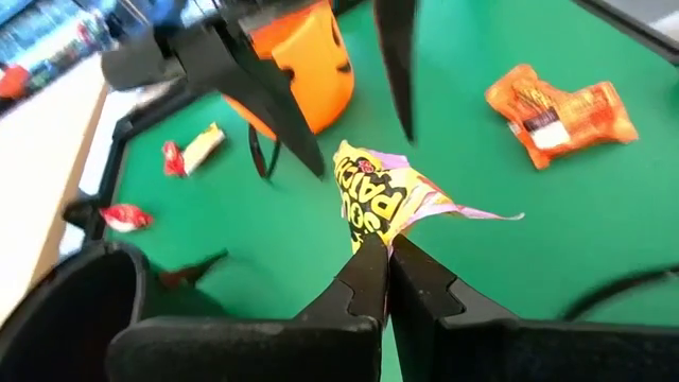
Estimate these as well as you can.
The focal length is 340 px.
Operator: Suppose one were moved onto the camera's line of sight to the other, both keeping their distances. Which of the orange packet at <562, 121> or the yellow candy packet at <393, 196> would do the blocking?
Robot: the yellow candy packet
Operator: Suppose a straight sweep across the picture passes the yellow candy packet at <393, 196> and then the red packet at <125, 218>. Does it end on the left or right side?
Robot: left
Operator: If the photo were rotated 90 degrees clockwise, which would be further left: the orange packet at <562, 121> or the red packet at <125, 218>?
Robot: the red packet
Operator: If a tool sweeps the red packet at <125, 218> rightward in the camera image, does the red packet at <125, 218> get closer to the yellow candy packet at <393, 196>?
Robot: yes
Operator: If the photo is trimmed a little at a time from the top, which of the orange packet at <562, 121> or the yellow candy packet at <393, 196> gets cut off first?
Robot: the orange packet
